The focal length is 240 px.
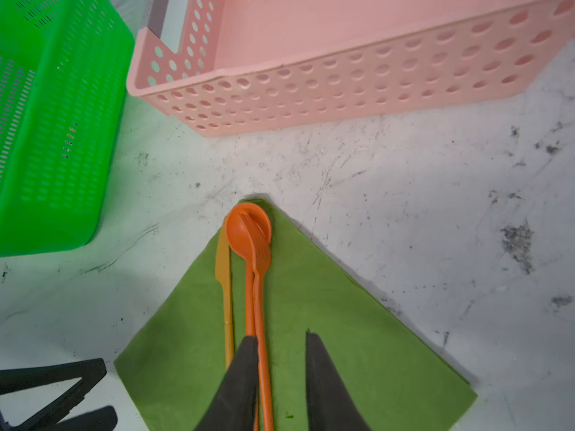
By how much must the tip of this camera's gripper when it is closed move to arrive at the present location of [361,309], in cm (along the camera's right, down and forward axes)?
(5.5, 1.2, 7.4)

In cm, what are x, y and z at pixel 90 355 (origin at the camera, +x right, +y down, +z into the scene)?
(-20.6, 13.7, 24.8)

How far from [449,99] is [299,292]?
6.71 inches

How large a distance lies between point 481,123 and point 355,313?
154 mm

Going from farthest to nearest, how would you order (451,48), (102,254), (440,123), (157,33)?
(102,254) > (157,33) > (440,123) > (451,48)

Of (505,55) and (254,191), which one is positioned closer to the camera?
(505,55)

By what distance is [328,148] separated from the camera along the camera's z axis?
0.210 metres

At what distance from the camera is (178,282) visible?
0.759 ft

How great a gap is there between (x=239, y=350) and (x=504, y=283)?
6.43 inches

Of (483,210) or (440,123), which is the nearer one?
(483,210)

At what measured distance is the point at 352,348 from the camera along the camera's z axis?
0.548ft

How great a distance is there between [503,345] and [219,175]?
0.242 m

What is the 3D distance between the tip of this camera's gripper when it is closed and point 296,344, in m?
0.094

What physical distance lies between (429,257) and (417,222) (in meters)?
0.024

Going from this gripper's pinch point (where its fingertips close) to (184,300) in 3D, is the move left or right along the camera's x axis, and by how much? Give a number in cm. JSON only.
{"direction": "left", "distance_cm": 9.0}

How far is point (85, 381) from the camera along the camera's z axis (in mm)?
187

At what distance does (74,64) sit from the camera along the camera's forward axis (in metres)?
0.245

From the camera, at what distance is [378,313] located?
0.165 m

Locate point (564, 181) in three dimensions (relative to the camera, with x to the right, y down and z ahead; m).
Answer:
(0.169, -0.020, 0.154)

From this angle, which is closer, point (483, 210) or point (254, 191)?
point (483, 210)

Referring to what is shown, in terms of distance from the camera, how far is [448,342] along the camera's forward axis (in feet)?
0.510

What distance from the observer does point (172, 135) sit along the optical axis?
0.914 feet

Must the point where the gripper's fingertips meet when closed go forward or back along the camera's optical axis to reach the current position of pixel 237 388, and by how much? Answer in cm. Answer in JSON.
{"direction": "back", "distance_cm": 2.8}

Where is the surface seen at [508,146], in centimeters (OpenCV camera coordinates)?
(14.8, -4.4, 16.7)

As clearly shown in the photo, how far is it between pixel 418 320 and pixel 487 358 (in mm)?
38

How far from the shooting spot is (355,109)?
0.191 metres

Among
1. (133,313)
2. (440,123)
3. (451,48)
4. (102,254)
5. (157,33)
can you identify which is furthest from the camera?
(102,254)
